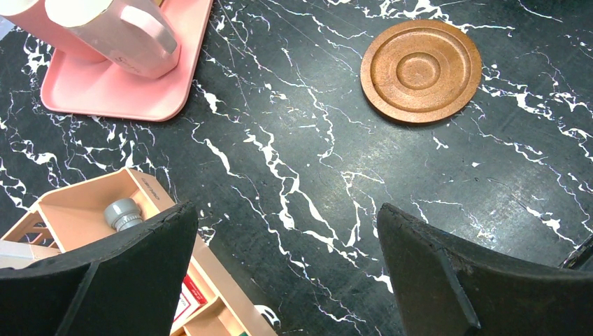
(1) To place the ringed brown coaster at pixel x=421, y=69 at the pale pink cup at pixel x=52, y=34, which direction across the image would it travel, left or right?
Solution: left
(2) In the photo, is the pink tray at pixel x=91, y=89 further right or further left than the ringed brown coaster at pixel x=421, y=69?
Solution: left
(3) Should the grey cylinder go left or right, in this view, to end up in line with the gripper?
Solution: right
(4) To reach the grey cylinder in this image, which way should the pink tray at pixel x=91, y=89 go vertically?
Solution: down
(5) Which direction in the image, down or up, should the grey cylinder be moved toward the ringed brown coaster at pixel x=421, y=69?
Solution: up
